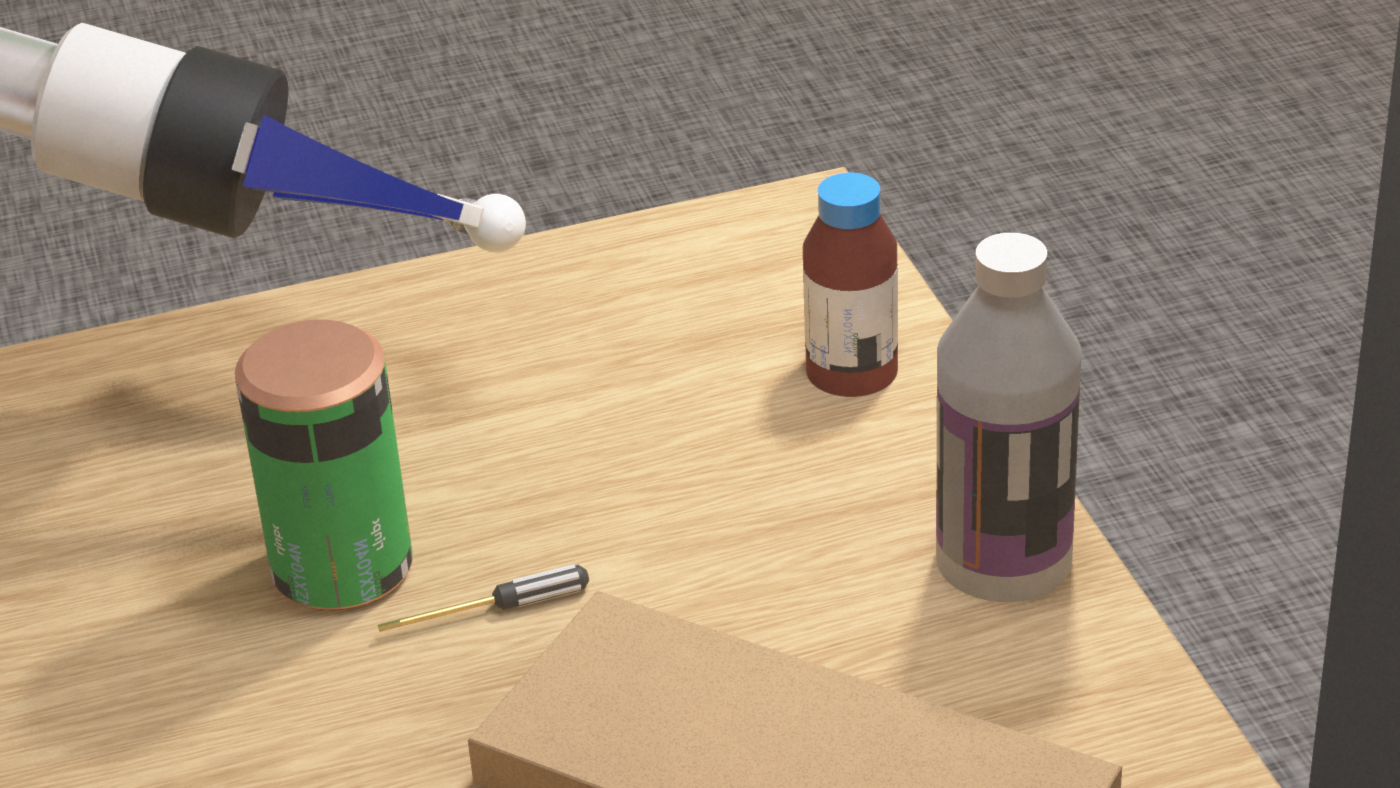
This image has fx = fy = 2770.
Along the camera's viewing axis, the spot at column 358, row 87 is 2.91m out.
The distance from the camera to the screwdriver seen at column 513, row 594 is 1.25m.
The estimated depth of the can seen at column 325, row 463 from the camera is 1.21m.
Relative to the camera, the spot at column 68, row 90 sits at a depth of 1.28m.
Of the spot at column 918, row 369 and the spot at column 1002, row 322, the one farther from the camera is the spot at column 918, row 369.
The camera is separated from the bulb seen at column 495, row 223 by 1.29m.
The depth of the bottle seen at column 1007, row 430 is 1.19m.
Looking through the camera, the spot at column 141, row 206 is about 2.74m away.
